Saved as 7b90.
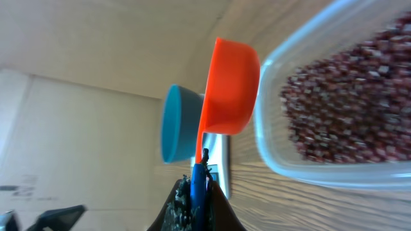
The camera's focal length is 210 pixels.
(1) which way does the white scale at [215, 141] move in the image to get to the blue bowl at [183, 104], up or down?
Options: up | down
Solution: up
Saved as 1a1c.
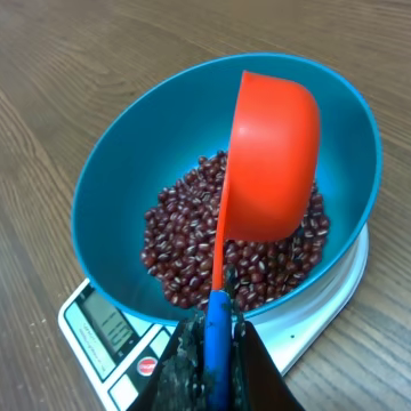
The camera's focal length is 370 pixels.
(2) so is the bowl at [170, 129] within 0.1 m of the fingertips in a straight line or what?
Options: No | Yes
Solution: No
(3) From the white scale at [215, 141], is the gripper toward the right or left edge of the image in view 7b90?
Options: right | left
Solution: left
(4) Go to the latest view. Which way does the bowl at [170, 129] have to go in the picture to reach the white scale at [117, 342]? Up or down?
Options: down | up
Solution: down
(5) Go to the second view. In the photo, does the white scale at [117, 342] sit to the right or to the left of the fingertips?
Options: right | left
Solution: left
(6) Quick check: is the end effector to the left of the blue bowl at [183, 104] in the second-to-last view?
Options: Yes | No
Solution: No
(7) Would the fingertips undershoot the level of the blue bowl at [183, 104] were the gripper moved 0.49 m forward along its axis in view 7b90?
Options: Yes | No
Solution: No
